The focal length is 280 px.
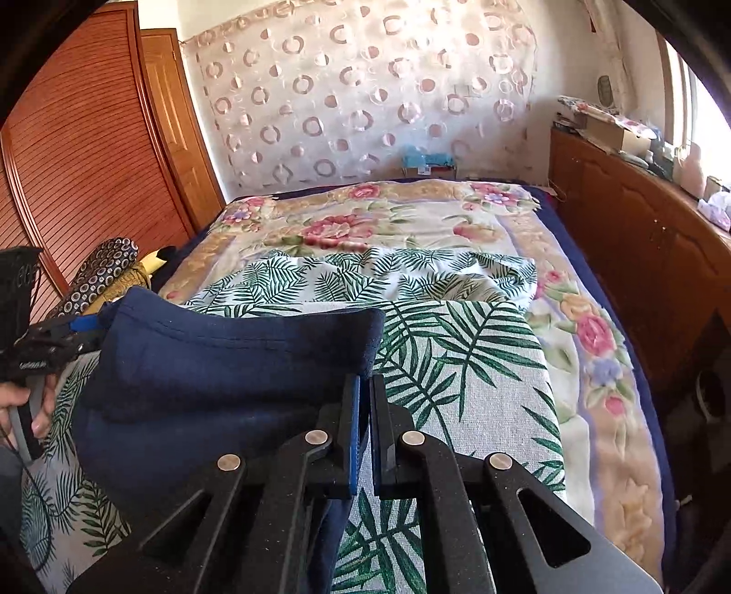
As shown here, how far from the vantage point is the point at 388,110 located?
4.522ft

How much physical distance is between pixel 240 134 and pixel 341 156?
758 millimetres

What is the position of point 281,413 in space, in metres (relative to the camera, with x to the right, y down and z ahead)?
(-0.042, 0.052, 0.133)

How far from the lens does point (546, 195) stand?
3.070 ft

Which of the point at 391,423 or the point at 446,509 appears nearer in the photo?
the point at 446,509

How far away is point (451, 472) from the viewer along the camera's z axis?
0.061m

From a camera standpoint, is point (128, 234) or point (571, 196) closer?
point (128, 234)

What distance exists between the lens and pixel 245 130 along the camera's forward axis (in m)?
1.539

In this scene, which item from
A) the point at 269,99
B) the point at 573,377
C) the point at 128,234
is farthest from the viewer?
the point at 269,99

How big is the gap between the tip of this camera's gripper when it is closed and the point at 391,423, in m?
0.046

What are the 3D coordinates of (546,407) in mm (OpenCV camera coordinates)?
(106, 57, 134)

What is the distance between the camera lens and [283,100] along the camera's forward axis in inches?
54.21

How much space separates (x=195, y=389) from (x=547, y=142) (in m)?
1.993

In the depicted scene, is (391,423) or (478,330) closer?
(391,423)

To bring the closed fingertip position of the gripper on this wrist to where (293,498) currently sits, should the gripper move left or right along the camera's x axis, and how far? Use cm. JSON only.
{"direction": "left", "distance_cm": 1.7}

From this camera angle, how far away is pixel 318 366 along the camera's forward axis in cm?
13.7

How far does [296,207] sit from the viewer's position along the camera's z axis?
1.112 metres

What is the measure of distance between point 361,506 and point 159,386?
0.134 m

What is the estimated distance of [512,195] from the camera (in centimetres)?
92.5

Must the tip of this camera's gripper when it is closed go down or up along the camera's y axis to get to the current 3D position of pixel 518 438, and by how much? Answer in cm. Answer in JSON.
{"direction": "down", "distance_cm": 3.2}

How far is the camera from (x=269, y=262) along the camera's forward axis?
681 mm

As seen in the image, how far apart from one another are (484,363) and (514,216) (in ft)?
2.792

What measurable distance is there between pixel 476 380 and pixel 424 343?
0.143 ft

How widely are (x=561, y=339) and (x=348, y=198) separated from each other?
0.922m

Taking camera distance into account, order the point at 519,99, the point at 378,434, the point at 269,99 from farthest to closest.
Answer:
the point at 269,99 > the point at 519,99 > the point at 378,434

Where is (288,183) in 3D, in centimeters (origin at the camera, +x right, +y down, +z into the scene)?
(-53.1, -89.7, 180.7)

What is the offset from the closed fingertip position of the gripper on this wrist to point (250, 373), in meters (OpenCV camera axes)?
(-0.063, -0.003, 0.013)
